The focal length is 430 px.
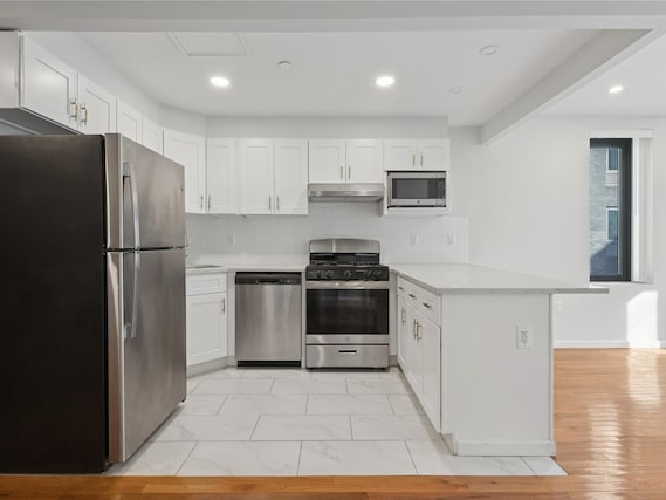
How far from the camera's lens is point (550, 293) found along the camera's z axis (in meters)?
2.27

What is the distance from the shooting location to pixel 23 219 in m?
2.08

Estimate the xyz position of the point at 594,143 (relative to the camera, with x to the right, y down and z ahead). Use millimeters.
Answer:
(2831, -1156, 4776)

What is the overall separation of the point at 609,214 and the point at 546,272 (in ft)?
3.16

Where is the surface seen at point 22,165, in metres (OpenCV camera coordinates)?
(-1.52, -0.41, 2.08)

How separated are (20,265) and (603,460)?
313 cm

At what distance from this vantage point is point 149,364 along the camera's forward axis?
2394 mm

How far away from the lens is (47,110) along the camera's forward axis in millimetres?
2252

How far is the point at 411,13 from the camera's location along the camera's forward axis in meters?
2.07

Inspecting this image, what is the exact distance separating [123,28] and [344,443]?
2.50 meters

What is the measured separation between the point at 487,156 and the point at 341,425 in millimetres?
3327

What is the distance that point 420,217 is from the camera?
4.54m

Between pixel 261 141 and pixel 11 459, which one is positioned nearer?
pixel 11 459

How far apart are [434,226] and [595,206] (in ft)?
5.90

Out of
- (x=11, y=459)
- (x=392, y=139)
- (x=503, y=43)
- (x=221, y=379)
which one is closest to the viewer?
(x=11, y=459)

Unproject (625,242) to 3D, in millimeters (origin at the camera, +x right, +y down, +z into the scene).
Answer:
(3179, -76, 4792)

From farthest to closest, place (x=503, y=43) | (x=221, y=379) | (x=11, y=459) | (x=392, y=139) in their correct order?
(x=392, y=139) > (x=221, y=379) > (x=503, y=43) > (x=11, y=459)

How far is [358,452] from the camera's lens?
7.71 feet

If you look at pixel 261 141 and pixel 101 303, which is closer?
pixel 101 303

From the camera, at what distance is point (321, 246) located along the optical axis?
4514mm

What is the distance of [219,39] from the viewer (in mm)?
2656

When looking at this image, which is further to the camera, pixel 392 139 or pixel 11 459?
pixel 392 139

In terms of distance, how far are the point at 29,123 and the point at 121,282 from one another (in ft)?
3.60
